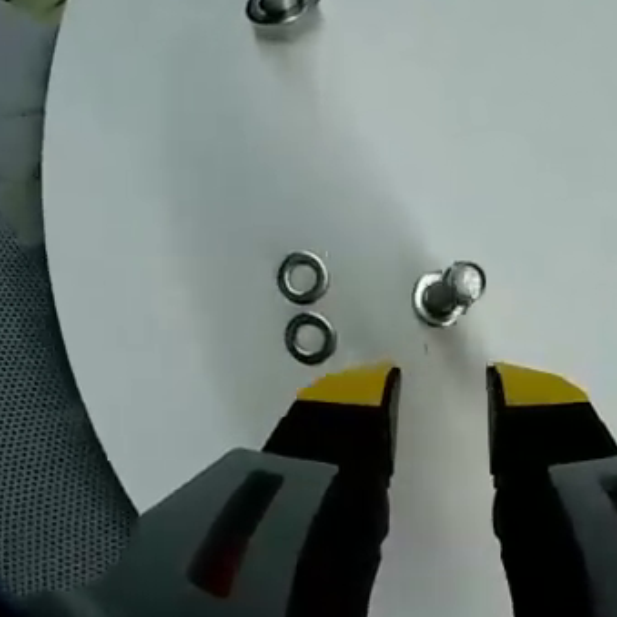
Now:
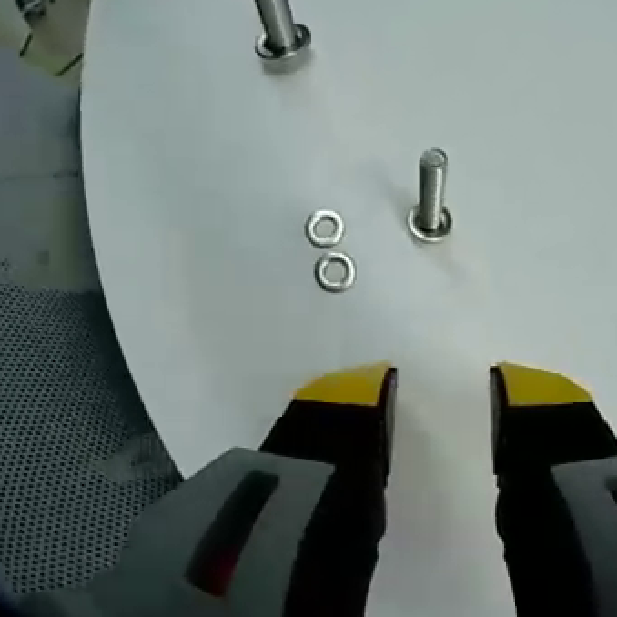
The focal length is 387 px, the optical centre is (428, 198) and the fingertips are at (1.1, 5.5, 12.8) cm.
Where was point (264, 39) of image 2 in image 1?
out of view
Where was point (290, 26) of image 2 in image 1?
out of view
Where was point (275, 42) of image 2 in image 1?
[271, 2]
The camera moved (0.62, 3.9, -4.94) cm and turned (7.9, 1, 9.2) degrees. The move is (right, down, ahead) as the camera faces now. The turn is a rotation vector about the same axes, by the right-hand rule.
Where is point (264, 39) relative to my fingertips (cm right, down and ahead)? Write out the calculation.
Match in image 1: out of view, so can't triangulate
Depth ≈ 22.7 cm
Right of the camera ≈ -11.0 cm
Down from the camera ≈ -10.7 cm
Offset = (right, down, depth) - fingertips = (-11.0, -10.7, 22.7) - (1.1, 5.5, 12.8) = (-12.1, -16.2, 9.9) cm
Would the fingertips close on that exact spot? no
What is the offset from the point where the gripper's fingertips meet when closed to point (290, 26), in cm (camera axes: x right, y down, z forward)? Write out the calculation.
Match in image 1: out of view, so can't triangulate
Depth ≈ 21.1 cm
Right of the camera ≈ -8.6 cm
Down from the camera ≈ -10.7 cm
Offset = (right, down, depth) - fingertips = (-8.6, -10.7, 21.1) - (1.1, 5.5, 12.8) = (-9.7, -16.2, 8.3) cm
Would the fingertips close on that exact spot? no
